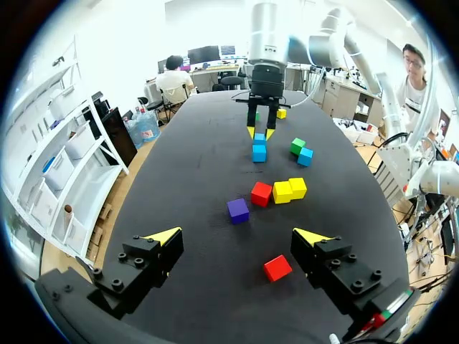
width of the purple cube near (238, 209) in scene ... 3.1 cm.
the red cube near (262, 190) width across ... 3.3 cm.
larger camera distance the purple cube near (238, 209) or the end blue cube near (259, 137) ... The end blue cube.
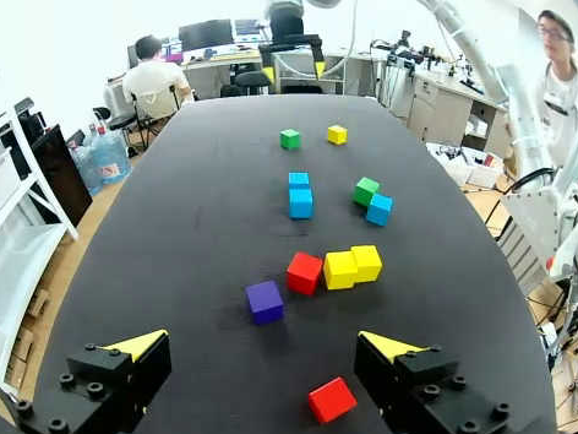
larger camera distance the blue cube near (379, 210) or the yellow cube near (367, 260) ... The blue cube.
